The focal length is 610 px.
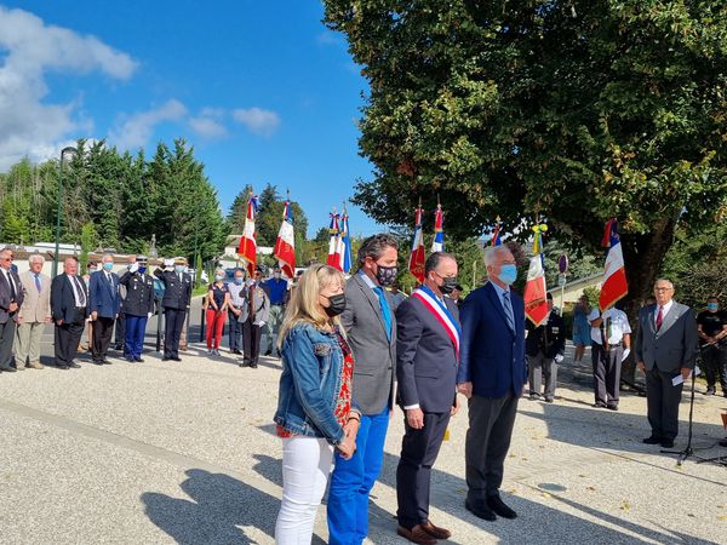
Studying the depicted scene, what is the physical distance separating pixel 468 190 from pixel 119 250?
185ft

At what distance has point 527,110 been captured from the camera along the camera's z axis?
13.1 metres

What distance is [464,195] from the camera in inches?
579

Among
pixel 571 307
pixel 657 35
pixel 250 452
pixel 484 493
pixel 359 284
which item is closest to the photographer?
pixel 359 284

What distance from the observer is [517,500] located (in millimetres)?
5520

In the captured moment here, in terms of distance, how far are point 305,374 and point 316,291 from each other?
0.48 meters

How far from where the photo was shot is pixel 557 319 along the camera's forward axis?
11.8 metres

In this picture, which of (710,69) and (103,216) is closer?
(710,69)

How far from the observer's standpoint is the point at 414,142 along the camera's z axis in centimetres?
1310

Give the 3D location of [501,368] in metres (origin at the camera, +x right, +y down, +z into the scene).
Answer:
(1.11, 0.78, 4.93)

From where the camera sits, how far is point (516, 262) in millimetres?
5320

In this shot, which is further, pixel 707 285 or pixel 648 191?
pixel 707 285

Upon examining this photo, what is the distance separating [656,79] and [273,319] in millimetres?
10127

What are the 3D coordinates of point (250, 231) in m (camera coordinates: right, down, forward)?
(-2.60, -0.93, 14.01)

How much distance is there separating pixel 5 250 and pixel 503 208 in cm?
1042

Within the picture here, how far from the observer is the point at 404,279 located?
3500cm

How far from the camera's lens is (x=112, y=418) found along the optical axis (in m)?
7.71

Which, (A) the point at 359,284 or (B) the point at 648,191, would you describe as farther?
(B) the point at 648,191

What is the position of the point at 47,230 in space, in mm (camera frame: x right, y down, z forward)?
(-37112, -4915, 71750)

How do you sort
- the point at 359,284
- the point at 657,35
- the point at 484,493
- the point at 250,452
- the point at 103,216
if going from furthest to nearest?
1. the point at 103,216
2. the point at 657,35
3. the point at 250,452
4. the point at 484,493
5. the point at 359,284

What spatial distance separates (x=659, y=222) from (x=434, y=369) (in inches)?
421

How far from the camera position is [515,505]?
5.38 metres

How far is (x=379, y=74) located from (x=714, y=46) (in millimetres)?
6767
